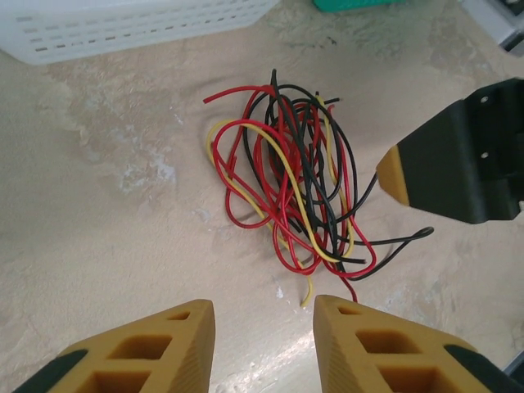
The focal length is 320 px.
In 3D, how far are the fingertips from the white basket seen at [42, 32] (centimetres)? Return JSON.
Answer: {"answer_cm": 18.9}
